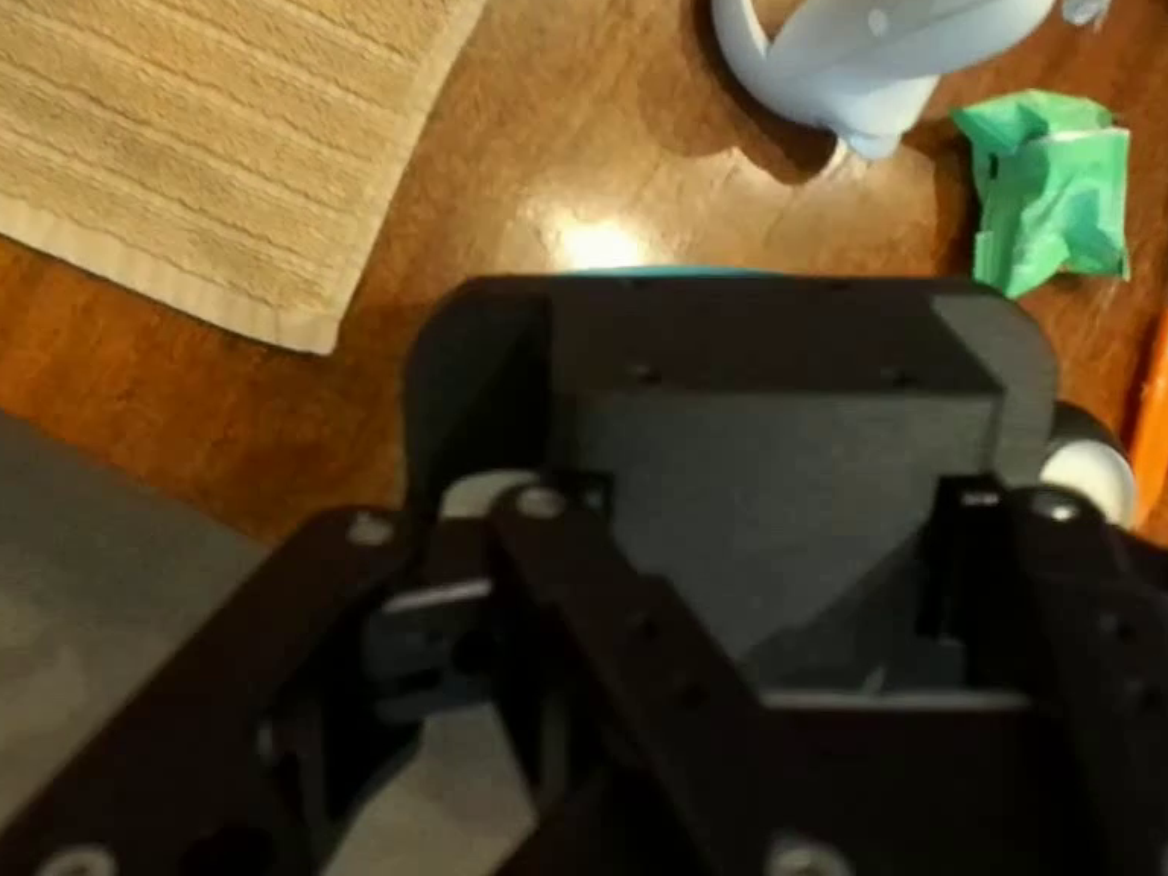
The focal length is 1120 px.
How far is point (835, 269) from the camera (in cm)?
42.6
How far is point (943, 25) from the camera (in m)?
0.324
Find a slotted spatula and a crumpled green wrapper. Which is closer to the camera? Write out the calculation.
Slotted spatula: pixel (1167, 374), depth ≈ 44.4 cm
Crumpled green wrapper: pixel (1048, 184), depth ≈ 40.0 cm
Comparison: 40.0 < 44.4
Closer to the camera: crumpled green wrapper
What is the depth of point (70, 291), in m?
0.365
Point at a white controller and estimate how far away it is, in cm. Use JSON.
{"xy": [919, 9], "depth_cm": 32.8}
